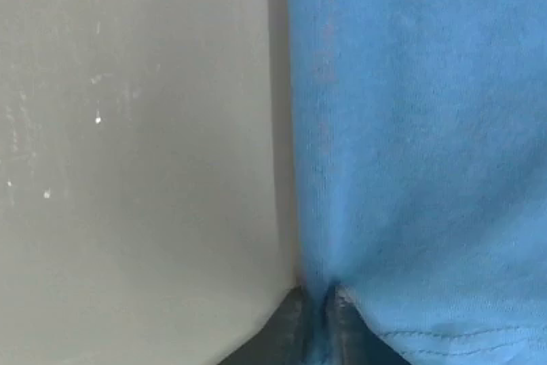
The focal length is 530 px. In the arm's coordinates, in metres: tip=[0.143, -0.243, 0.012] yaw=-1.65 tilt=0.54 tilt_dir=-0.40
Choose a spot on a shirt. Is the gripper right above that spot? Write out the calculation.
Shirt: pixel (511, 109)
Where the gripper would land: (316, 298)
Offset right in the picture ≈ 0.050 m
Offset up in the picture ≈ 0.051 m
Picture right, in the arm's axes = (cos(yaw), sin(yaw)) = (cos(-1.65), sin(-1.65)) = (-0.079, -0.997)
Picture up, in the arm's axes = (-sin(yaw), cos(yaw)) = (0.997, -0.079)
Move = offset right × picture right + offset up × picture up = 0.050 × (-0.079, -0.997) + 0.051 × (0.997, -0.079) = (0.047, -0.054) m
New position = tip + move = (0.143, -0.243) + (0.047, -0.054) = (0.190, -0.297) m
Distance to move = √(0.047² + (-0.054)²) = 0.072 m
Lined up (within 0.02 m)? 0.072 ≥ 0.02, so no
